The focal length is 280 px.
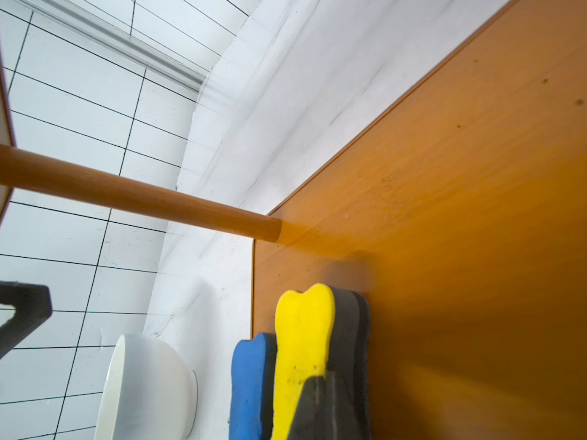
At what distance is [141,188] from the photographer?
0.485 ft

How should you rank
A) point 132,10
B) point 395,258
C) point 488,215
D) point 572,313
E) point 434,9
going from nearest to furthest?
point 572,313 → point 488,215 → point 395,258 → point 434,9 → point 132,10

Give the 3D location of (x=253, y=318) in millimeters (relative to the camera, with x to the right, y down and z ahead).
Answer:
(-26, 63, 195)

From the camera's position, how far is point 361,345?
0.102 metres

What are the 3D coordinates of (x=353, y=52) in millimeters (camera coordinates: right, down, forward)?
(38, -97, 177)

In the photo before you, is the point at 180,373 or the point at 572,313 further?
the point at 180,373

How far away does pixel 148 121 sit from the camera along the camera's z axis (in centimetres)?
63.1

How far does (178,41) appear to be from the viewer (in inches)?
21.61

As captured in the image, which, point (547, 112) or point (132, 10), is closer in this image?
point (547, 112)

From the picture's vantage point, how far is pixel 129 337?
25.9 centimetres

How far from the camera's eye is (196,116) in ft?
1.962

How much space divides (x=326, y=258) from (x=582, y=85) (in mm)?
108

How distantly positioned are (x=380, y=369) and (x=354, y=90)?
0.459ft

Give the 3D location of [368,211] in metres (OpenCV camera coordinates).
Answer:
(0.034, -0.003, 0.124)

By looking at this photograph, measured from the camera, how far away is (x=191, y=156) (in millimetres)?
548

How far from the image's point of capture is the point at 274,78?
0.921 ft

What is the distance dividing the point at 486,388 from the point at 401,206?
62 mm

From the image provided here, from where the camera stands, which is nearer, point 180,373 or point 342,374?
point 342,374

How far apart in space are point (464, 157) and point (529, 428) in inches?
2.91

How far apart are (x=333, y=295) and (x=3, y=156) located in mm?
136

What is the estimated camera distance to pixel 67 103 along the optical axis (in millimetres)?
566

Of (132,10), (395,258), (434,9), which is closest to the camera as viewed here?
(395,258)

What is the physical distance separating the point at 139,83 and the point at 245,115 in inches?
16.25
